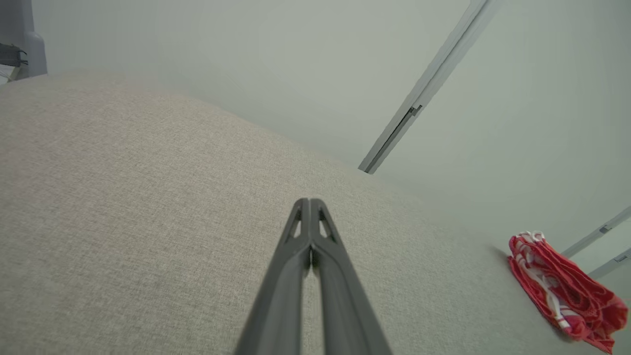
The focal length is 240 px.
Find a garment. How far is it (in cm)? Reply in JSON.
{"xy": [562, 290], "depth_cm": 37.4}
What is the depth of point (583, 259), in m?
1.024
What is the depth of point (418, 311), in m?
0.251
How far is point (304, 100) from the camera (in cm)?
68.3
